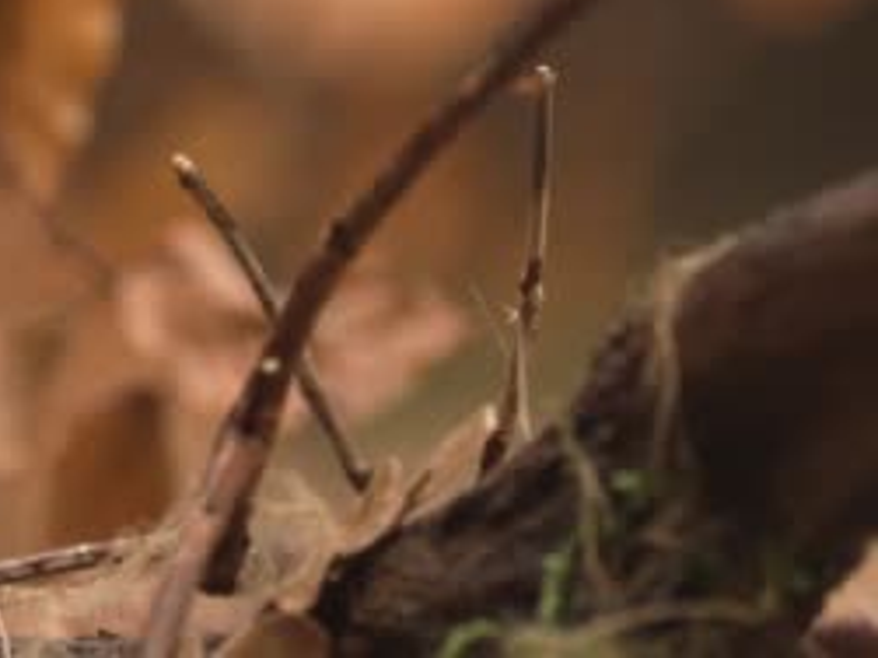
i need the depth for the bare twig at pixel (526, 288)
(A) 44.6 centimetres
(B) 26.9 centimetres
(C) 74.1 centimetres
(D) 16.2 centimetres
(C)
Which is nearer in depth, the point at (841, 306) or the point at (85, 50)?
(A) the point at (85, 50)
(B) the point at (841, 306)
(B)
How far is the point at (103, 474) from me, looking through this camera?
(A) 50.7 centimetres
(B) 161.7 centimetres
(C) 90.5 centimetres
(C)
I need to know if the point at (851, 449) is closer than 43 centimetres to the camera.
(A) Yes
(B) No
(B)
